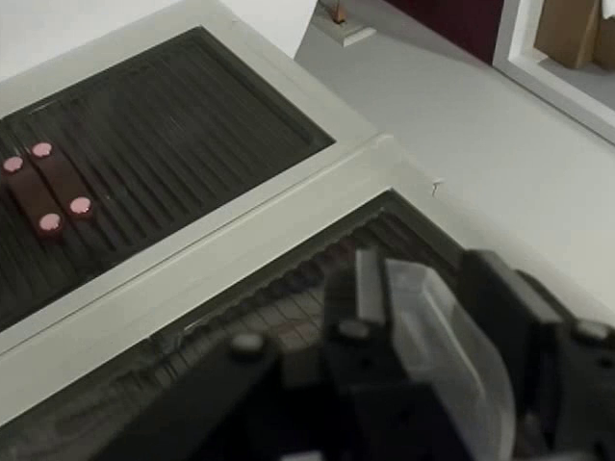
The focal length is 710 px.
Distance of the spot at [530, 195] relative to the spot at [47, 316]? Give it in meters.
Answer:
0.746 m.
Seen from the camera, which is farther off, the spot at [575, 273] or the spot at [47, 316]?
Answer:
The spot at [575, 273].
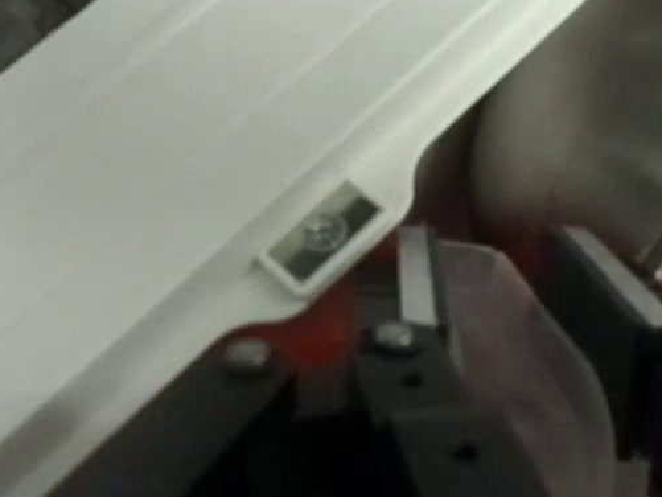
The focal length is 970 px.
Distance of the metal bowl at [656, 45] relative to the spot at [444, 377]? Give it in meters.
Answer:
0.118 m.
Seen from the camera, which is farther off, the metal bowl at [656, 45] or the spot at [620, 335]?
Answer:
The metal bowl at [656, 45].
